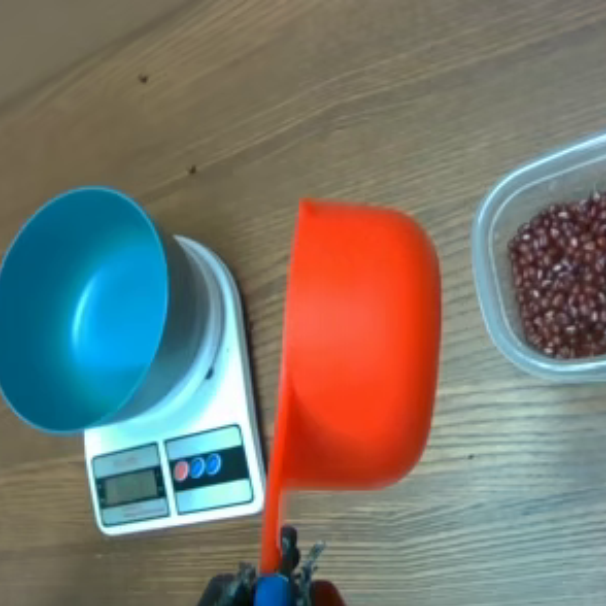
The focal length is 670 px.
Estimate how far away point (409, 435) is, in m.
0.10
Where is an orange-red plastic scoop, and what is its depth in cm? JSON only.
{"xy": [361, 343], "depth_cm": 10.2}
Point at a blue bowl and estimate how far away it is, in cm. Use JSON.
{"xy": [89, 289], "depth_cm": 52.2}
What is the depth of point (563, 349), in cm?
34.8
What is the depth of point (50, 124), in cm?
64.4
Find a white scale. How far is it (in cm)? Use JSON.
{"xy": [172, 460], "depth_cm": 49.2}
